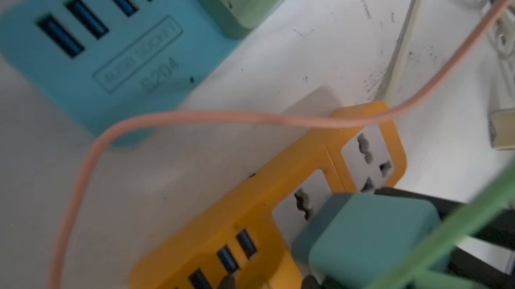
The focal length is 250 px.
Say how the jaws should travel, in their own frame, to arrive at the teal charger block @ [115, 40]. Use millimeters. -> left 51 mm, up 80 mm, forward 27 mm
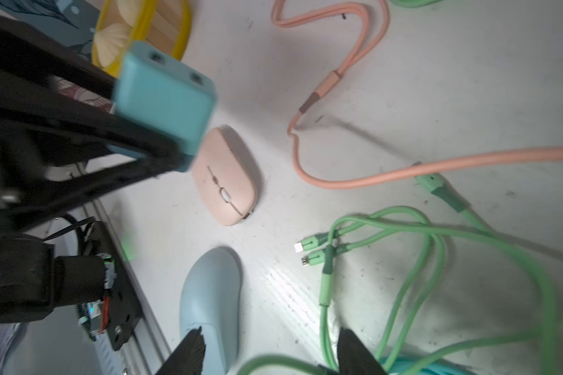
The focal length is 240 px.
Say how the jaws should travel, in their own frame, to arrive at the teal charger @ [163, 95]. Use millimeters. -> left 48 mm, up 83 mm, forward 50 mm
